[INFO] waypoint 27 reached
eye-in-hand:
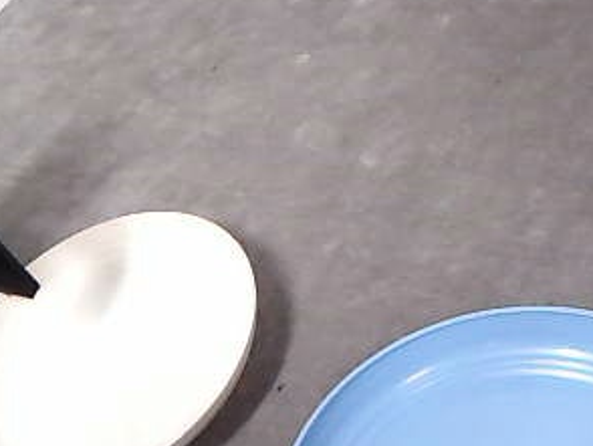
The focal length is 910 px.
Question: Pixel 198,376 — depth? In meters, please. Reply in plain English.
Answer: About 0.483 m.

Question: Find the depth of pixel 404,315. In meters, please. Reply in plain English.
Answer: Around 0.473 m.

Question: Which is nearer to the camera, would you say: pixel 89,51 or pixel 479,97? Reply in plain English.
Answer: Going with pixel 479,97.

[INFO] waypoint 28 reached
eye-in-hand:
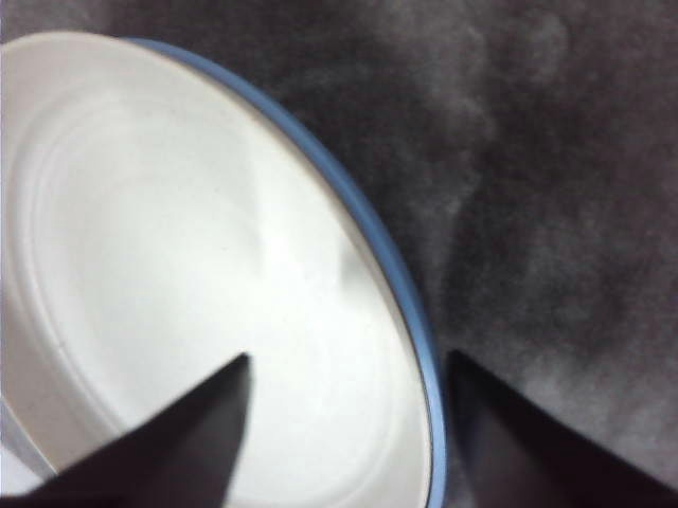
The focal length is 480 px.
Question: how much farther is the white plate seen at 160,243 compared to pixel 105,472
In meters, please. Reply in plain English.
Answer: I'd say 0.106 m.

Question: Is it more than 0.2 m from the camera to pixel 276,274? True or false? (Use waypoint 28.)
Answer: False.

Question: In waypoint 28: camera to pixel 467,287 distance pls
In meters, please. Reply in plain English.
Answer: Close to 0.127 m.

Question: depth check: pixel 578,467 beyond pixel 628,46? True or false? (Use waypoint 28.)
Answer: False.

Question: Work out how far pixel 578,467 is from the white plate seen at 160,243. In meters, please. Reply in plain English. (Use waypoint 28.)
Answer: Straight line: 0.153 m.

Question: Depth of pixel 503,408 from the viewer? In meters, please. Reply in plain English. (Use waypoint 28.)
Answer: 0.091 m from the camera.

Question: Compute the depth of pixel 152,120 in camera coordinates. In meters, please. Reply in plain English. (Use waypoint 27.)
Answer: 0.689 m, roughly.

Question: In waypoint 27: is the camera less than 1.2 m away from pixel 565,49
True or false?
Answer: True.

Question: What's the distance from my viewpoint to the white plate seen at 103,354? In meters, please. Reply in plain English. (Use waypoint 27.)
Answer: About 0.527 m.

